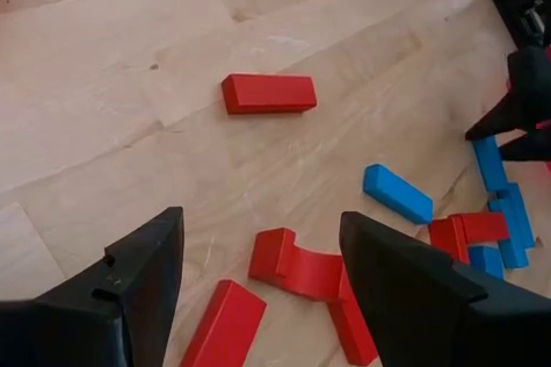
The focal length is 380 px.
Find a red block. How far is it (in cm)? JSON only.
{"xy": [256, 93], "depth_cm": 26.5}
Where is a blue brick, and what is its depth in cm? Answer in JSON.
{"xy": [486, 145], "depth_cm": 43.6}
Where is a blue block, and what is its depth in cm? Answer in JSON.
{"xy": [388, 188], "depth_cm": 31.7}
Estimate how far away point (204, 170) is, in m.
0.246
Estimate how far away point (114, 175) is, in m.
0.214
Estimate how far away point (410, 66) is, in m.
0.415
